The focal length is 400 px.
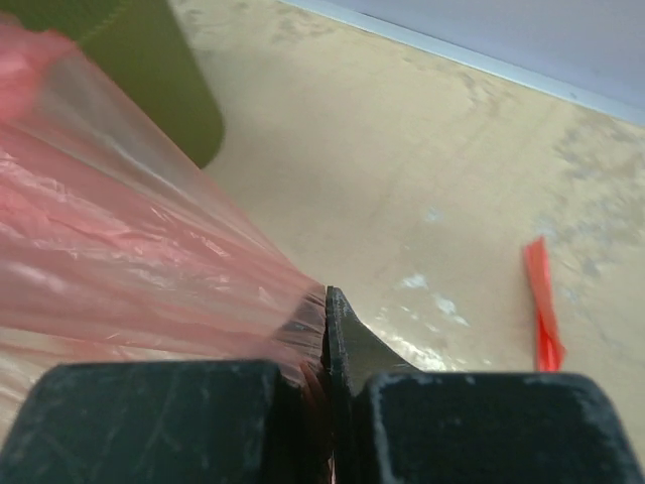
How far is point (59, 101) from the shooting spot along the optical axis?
266mm

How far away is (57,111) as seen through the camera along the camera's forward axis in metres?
0.270

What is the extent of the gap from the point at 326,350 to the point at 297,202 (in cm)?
33.7

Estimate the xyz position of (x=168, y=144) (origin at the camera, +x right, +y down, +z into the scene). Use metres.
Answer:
(-0.151, -0.097, 0.368)

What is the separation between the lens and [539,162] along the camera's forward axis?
403mm

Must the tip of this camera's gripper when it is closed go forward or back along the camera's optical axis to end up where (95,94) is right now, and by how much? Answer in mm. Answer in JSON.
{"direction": "forward", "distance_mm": 129}

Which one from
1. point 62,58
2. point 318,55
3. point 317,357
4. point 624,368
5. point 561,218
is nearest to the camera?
point 317,357

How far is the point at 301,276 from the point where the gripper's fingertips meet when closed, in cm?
24.2

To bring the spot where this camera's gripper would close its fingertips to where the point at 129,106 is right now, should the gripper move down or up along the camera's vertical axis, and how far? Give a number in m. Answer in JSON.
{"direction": "up", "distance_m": 0.129}

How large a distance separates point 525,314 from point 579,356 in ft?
0.189

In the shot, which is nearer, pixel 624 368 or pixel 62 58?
pixel 62 58

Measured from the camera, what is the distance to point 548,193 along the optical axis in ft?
1.292

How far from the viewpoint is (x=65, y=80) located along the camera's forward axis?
10.10 inches

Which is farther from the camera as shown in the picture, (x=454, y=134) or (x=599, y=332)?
(x=454, y=134)

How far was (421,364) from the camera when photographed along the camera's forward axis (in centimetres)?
36.2

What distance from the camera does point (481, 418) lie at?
31 millimetres

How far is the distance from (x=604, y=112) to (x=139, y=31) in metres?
0.443

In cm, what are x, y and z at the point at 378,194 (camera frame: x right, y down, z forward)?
(4.9, -5.6, 41.0)

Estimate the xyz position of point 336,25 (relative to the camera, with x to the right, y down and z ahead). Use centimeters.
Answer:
(0.7, -26.6, 47.1)

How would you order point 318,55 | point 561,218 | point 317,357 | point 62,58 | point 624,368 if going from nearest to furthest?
point 317,357, point 62,58, point 624,368, point 561,218, point 318,55

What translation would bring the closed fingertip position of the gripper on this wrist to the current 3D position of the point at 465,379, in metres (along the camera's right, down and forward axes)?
(0.013, -0.007, -0.117)

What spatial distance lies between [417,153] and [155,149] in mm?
257

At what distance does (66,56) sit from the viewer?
244mm

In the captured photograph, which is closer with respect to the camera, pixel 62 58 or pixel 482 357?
pixel 62 58

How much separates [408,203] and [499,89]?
167 mm

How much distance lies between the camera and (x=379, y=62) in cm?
45.2

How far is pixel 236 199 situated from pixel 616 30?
404mm
